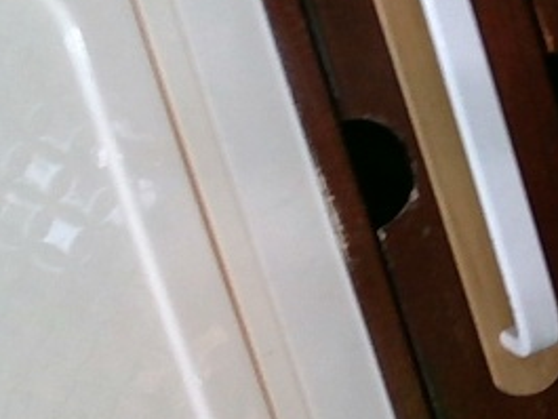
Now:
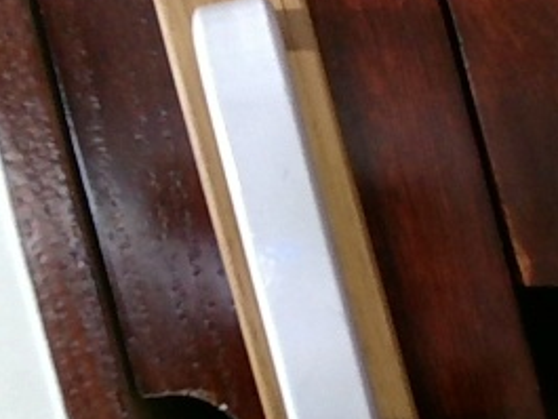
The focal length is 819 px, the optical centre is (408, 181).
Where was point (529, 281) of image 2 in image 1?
[552, 49]
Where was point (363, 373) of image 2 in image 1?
[486, 80]
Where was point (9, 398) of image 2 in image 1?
[265, 124]
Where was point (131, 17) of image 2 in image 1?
out of view
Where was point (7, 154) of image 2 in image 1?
out of view
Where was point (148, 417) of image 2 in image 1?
[343, 133]
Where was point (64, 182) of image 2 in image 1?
out of view
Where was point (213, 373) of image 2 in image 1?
[380, 106]
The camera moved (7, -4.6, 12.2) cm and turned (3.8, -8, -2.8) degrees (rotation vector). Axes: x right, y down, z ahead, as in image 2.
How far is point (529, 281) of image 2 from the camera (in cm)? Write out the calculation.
In image 1: (552, 49)
Lens distortion: small
Without the rotation = (552, 49) rotated by (-3.8, 8, 2.8) degrees = (677, 111)
Disparity in y = 111 - 281 = -170 px
Pixels from centre = 111 - 181 = -70 px
Depth = (focal length · move down - pixels from centre · move ahead) / disparity = (819 · (-4.6) - (-70) · 12.2) / (-170) = (-3767.4 - (-854)) / (-170) = -2913.4 / (-170) = 17.1 cm
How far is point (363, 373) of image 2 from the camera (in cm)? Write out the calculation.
In image 1: (486, 80)
Lens distortion: small
Without the rotation = (486, 80) rotated by (-3.8, 8, 2.8) degrees = (607, 140)
Disparity in x = 607 - 363 = 244 px
Pixels from centre = 607 - 408 = 199 px
Depth = (focal length · move right - pixels from centre · move ahead) / disparity = (819 · 7 - 199 · 12.2) / 244 = (5733 - 2427.8) / 244 = 3305.2 / 244 = 13.5 cm
